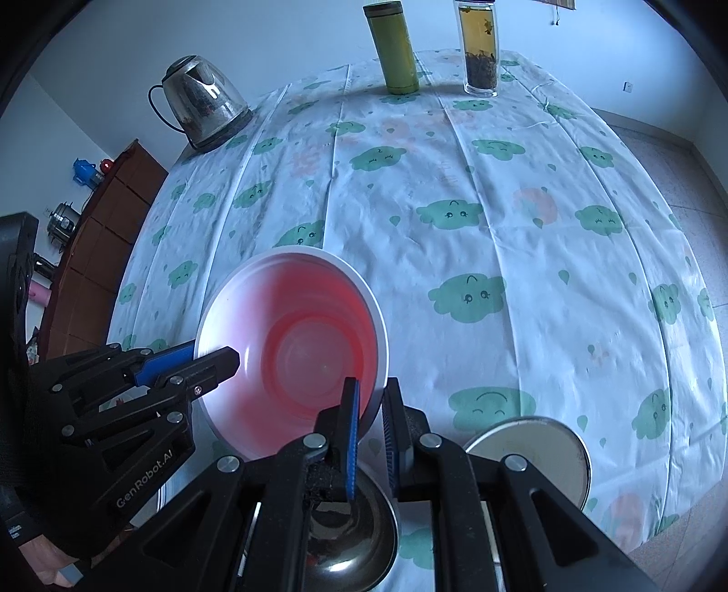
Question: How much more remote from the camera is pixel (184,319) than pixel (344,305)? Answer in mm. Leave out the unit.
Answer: 149

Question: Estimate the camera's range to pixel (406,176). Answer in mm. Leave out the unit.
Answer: 294

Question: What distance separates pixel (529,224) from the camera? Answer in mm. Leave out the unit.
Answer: 235

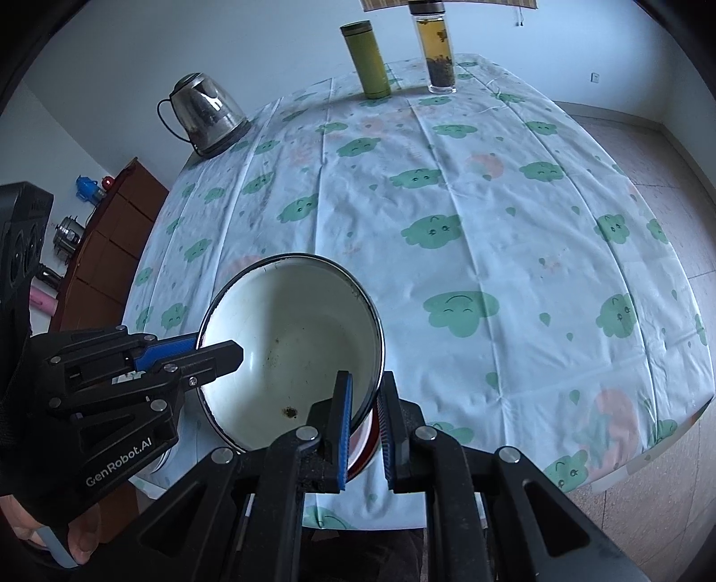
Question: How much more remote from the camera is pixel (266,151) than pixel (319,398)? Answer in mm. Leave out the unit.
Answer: 317

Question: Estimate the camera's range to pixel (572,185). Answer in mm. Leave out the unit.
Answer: 254

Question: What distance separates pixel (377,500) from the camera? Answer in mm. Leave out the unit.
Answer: 195

